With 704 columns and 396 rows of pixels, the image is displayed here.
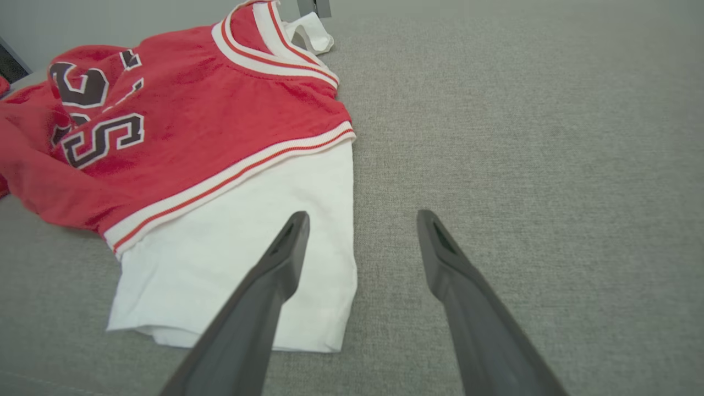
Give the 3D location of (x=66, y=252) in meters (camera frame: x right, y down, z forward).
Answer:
(-0.188, 0.037, 0.169)

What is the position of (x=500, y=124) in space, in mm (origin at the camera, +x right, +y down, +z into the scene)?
(100, -49, 182)

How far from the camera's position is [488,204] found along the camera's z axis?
5.79 inches

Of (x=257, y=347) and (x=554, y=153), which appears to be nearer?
(x=257, y=347)

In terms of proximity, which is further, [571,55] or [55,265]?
[571,55]

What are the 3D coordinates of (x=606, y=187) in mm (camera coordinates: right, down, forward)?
(140, -5, 145)

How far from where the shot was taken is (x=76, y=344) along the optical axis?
0.140m

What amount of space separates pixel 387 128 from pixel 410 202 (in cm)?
6.4

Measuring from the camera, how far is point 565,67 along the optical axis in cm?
21.9

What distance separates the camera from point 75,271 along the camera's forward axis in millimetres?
161

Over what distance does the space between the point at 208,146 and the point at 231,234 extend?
7.3cm

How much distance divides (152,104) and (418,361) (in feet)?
0.783

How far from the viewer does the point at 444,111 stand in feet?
0.643

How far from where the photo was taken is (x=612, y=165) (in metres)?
0.153

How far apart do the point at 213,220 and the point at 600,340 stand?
0.199 m

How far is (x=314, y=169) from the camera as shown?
168 millimetres

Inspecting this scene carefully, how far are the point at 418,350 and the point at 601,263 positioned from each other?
9.6cm

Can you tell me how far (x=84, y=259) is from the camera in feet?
0.538

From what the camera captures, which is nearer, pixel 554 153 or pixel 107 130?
pixel 554 153

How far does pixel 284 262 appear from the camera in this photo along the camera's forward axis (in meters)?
0.082

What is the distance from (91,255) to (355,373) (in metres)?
0.177

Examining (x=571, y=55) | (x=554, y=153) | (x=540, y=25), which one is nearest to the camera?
(x=554, y=153)

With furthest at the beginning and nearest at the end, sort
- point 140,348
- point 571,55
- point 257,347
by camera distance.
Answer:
1. point 571,55
2. point 140,348
3. point 257,347
